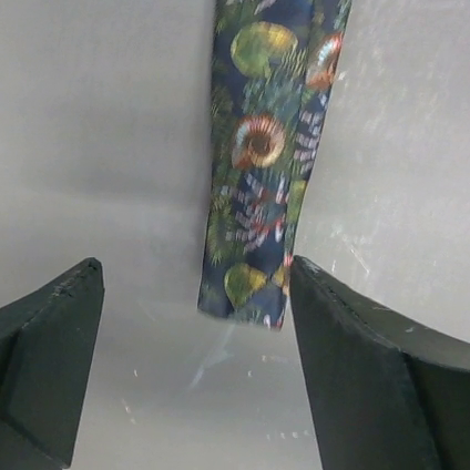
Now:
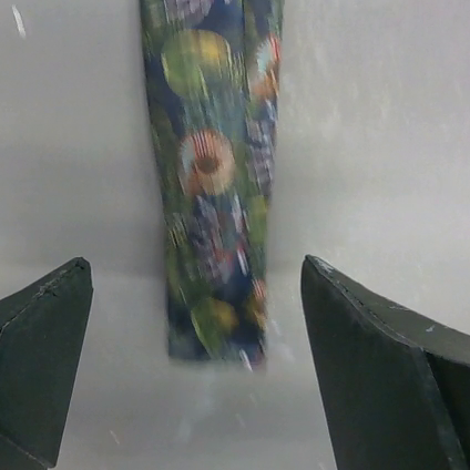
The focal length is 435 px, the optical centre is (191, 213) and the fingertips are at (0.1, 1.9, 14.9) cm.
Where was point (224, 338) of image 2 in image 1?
[251, 301]
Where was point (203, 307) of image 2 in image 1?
[236, 272]
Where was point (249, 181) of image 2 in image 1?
[294, 163]
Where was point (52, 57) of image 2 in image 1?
[131, 28]
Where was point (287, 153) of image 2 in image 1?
[331, 142]
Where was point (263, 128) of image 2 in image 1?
[314, 118]
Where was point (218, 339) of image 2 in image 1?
[246, 302]
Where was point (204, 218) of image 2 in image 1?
[249, 191]
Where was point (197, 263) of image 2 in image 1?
[237, 230]
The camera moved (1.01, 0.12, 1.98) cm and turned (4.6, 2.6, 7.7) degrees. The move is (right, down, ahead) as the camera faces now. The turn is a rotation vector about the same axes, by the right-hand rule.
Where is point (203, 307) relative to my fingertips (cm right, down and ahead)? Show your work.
In image 1: (236, 272)
Lens distortion: small
Corrected for the turn = (236, 272) rotated by (-4.6, -2.6, -7.7) degrees = (227, 302)
Disparity in x = 227 - 203 = 24 px
Pixels from centre = 227 - 191 = 36 px
Depth = (focal length * move right - pixels from centre * move ahead) / disparity = (435 * 1.01 - 36 * 1.98) / 24 = (439.35 - 71.28) / 24 = 368.07 / 24 = 15.3 cm
Right of the camera = (x - centre x) * depth / focal length = (203 - 191) * 15.3 / 435 = 0.4 cm
Down from the camera = (y - centre y) * depth / focal length = (307 - 213) * 15.3 / 435 = 3.3 cm
From the fingertips = (right, down, depth) - fingertips = (0.4, 3.3, 15.3) - (0.1, 1.9, 14.9) = (0.3, 1.4, 0.4) cm
Between the fingers? maybe
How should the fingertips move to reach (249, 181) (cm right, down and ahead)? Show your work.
In image 1: (294, 163)
Lens distortion: small
Corrected for the turn = (294, 163) rotated by (-4.6, -2.6, -7.7) degrees = (268, 187)
Disparity in x = 268 - 249 = 19 px
Pixels from centre = 268 - 191 = 77 px
Depth = (focal length * move right - pixels from centre * move ahead) / disparity = (435 * 1.01 - 77 * 1.98) / 19 = (439.35 - 152.46) / 19 = 286.89 / 19 = 15.1 cm
Right of the camera = (x - centre x) * depth / focal length = (249 - 191) * 15.1 / 435 = 2.0 cm
Down from the camera = (y - centre y) * depth / focal length = (181 - 213) * 15.1 / 435 = -1.1 cm
From the fingertips = (right, down, depth) - fingertips = (2.0, -1.1, 15.1) - (0.1, 1.9, 14.9) = (1.9, -3.0, 0.2) cm
Between the fingers? no
